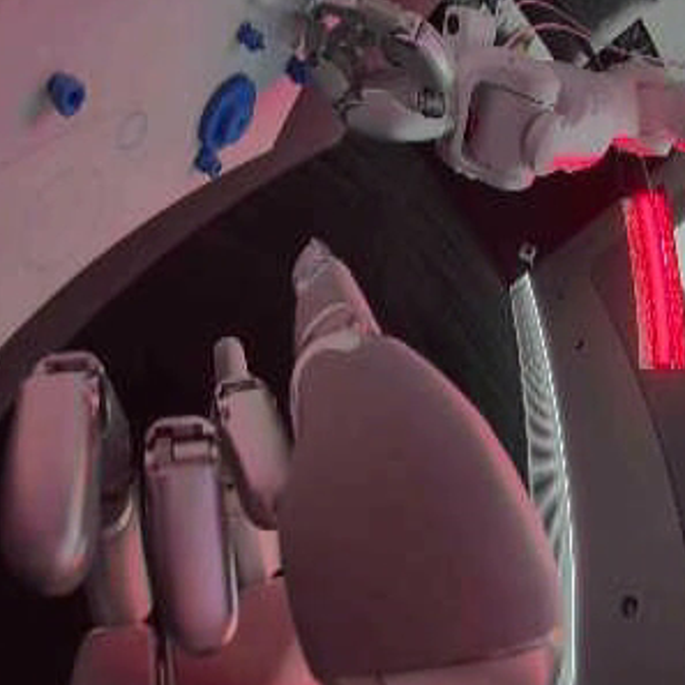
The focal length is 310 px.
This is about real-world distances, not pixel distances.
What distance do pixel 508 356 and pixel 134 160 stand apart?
2407 mm

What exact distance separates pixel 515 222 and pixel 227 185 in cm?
299.1

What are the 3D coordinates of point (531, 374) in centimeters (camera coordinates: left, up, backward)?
(-134.7, -15.1, -198.8)

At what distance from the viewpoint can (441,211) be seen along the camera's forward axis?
2439 mm

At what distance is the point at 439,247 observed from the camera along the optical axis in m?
2.060

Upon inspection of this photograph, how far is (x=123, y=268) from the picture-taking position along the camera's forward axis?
0.875 ft

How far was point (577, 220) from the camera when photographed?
7.957 feet

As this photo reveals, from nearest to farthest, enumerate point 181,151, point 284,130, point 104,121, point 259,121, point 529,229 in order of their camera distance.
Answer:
point 104,121, point 181,151, point 259,121, point 284,130, point 529,229

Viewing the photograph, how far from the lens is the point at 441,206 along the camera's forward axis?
2.479 m

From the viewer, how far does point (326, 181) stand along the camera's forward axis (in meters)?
1.505

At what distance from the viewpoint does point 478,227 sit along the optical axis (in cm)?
278.8

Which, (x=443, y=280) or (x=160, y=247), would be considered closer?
(x=160, y=247)

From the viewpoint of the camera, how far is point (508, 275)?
9.313 feet

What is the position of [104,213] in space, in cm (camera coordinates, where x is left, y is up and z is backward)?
(16.8, 8.0, -17.9)

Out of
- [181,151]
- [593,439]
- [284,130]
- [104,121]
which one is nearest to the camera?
[104,121]

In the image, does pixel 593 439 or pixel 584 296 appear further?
pixel 584 296

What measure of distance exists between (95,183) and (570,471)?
1.910 meters

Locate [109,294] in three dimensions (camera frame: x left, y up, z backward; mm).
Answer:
(237, 47, -265)

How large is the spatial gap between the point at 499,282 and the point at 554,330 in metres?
0.761

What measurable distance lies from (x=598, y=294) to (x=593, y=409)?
85.2 cm

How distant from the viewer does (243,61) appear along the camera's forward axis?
0.696 feet

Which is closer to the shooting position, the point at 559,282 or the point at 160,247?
the point at 160,247

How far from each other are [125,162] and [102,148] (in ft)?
0.095
